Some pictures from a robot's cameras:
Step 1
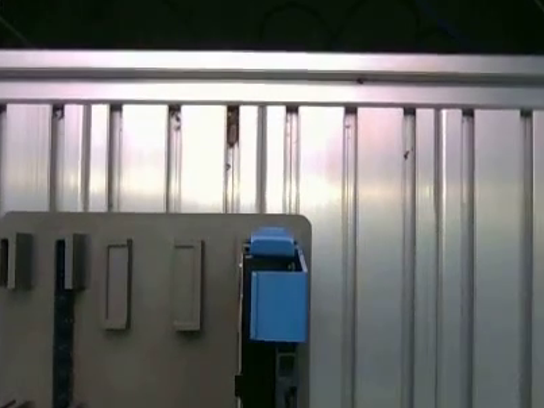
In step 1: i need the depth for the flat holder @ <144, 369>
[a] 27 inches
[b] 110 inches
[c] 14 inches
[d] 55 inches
c
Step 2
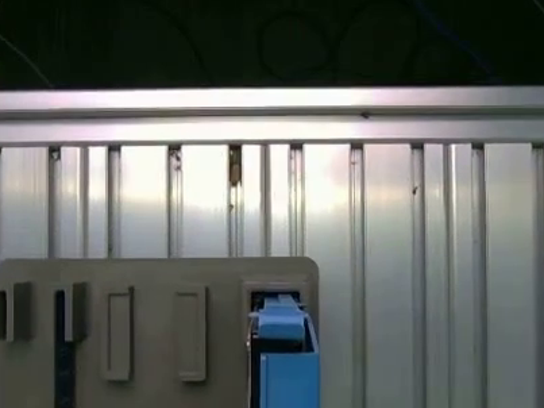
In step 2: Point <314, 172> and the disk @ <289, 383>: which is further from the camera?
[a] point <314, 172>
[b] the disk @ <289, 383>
a
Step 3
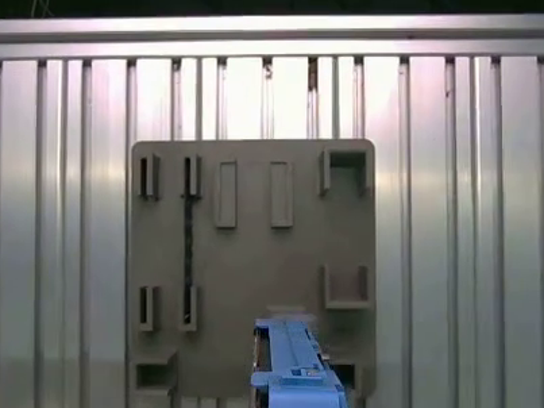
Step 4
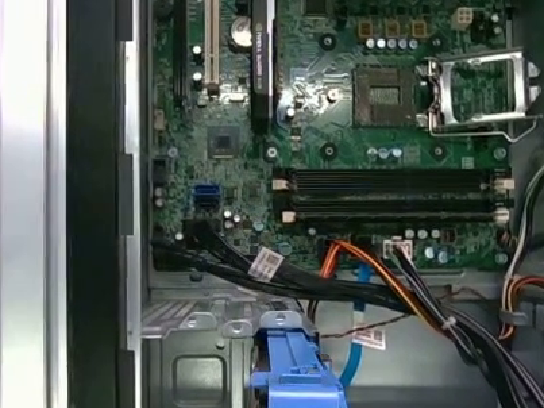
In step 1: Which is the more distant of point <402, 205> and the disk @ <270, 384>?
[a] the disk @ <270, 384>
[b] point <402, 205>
b
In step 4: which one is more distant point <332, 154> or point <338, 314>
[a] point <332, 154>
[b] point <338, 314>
a
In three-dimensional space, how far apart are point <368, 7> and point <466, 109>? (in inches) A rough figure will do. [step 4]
4 inches.
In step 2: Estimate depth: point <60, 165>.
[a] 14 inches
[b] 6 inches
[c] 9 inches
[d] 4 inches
a
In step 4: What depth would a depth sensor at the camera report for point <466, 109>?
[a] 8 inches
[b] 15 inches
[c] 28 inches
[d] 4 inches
b
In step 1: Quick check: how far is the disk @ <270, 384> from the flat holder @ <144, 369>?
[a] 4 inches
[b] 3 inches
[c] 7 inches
c
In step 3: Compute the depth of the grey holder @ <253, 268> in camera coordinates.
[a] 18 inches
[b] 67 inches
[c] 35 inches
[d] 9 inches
a
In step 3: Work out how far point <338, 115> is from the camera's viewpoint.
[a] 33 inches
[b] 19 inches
b
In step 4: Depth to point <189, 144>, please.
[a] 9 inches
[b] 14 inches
b
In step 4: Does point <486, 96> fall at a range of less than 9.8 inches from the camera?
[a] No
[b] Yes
a
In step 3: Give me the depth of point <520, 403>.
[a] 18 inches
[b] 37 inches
a
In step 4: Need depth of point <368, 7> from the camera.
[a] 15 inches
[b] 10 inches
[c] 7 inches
a
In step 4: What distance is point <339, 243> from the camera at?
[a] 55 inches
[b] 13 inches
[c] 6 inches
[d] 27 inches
b
